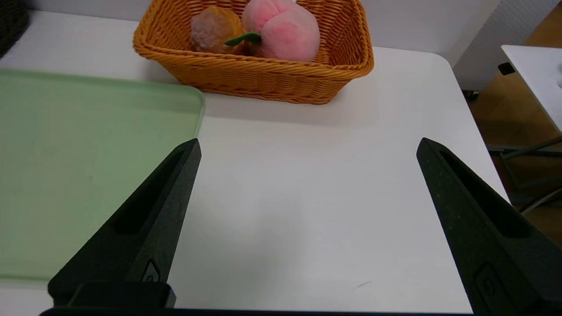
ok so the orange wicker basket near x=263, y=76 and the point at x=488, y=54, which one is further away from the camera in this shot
the point at x=488, y=54

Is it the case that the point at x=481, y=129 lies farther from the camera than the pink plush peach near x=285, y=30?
yes

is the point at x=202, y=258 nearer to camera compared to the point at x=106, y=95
yes

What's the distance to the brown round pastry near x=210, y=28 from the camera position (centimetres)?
roughly 37.9 cm

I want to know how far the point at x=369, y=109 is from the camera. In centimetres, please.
roughly 43.9 cm

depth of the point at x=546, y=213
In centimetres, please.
roughly 127.9 cm

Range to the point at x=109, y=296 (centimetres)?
roughly 6.0 cm

